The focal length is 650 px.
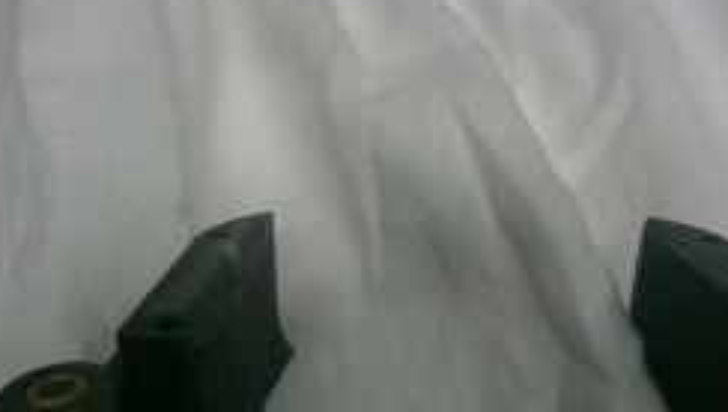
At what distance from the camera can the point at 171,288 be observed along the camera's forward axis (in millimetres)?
82

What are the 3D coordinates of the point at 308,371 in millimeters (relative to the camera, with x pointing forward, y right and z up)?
(123, -10, -32)

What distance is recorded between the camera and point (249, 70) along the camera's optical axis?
17.2 cm

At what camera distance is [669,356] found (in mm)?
93

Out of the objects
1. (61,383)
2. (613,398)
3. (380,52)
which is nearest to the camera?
(61,383)

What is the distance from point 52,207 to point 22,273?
0.059ft

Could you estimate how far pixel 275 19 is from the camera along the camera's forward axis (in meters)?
0.18

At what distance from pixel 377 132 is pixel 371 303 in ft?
0.13

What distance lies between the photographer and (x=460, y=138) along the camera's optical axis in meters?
0.14

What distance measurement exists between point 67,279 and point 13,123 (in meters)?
0.05

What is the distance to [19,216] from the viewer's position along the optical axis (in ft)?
0.52

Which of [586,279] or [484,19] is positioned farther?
[484,19]

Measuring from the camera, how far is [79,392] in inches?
2.72

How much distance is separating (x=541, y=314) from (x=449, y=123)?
1.94 inches

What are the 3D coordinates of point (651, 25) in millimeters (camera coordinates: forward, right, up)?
(164, 74, 46)

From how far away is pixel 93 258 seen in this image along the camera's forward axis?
145mm

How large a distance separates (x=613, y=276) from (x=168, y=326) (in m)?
0.09

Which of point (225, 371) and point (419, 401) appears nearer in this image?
point (225, 371)

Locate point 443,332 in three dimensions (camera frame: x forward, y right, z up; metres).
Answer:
(0.127, 0.016, -0.025)

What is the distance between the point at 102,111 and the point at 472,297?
10.7 centimetres

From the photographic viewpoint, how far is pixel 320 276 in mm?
137

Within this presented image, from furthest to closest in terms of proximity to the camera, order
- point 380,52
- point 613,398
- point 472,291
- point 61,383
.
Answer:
point 380,52 → point 472,291 → point 613,398 → point 61,383

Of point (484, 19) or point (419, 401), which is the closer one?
point (419, 401)
